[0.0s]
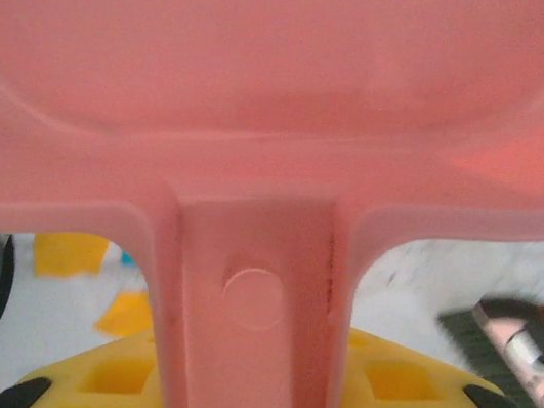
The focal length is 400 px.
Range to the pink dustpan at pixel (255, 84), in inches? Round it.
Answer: 3 in.
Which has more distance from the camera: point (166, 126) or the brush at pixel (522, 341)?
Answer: The brush at pixel (522, 341).
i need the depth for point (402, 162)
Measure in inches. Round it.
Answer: 3 in.
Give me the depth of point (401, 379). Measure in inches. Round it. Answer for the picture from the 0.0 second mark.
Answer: 3 in.
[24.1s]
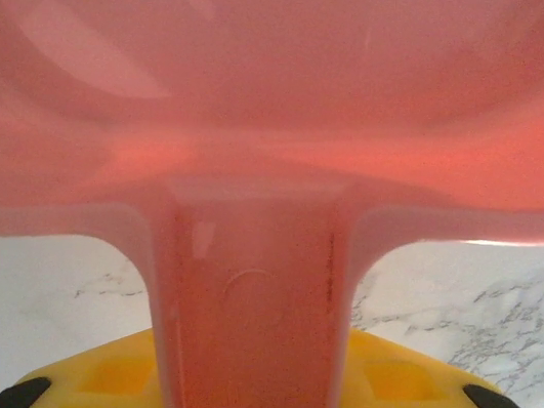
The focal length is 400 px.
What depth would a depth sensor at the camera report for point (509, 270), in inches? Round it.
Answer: 4 in.
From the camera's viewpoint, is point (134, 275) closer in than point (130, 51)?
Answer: No.
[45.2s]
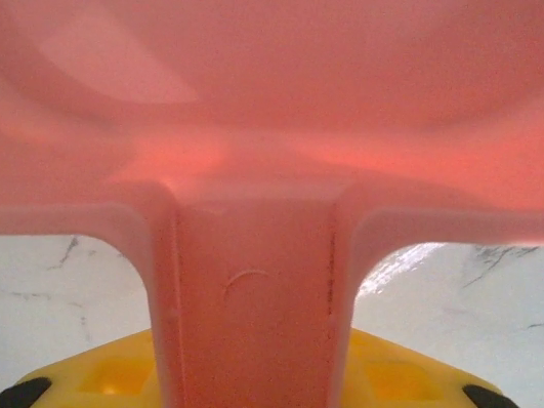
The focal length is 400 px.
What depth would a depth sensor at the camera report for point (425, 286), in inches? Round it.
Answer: 5 in.
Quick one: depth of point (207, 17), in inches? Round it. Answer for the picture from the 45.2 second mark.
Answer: 4 in.
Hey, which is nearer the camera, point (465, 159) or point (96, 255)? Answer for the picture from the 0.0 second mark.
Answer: Point (465, 159).
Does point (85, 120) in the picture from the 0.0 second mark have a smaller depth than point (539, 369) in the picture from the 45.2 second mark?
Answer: Yes.
